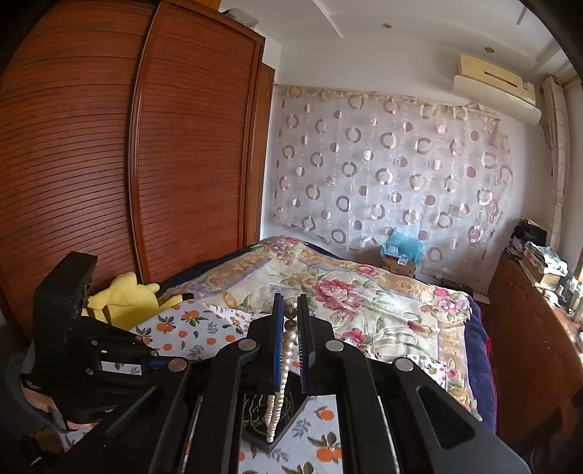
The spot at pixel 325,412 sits 0.290 meters from the camera.
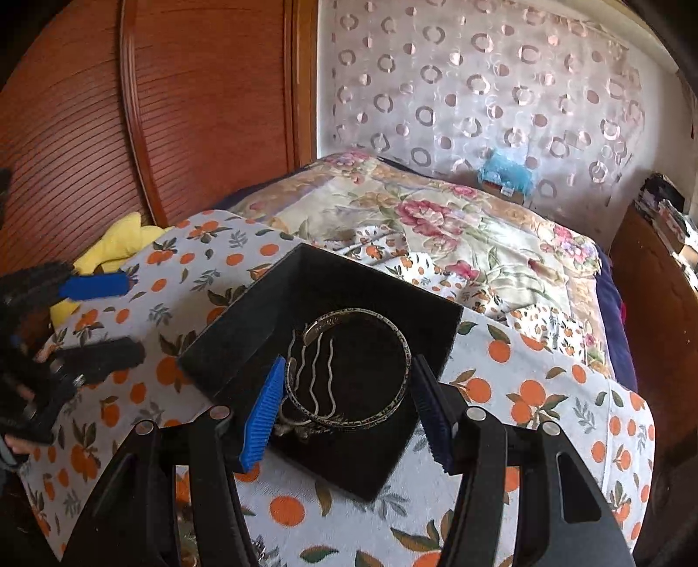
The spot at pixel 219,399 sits 0.166 meters from the camera.
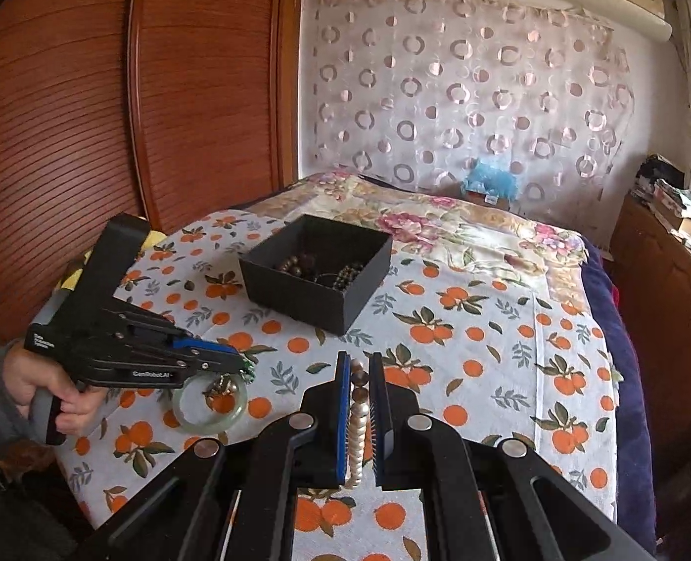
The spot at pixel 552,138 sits 1.454 meters from the camera.
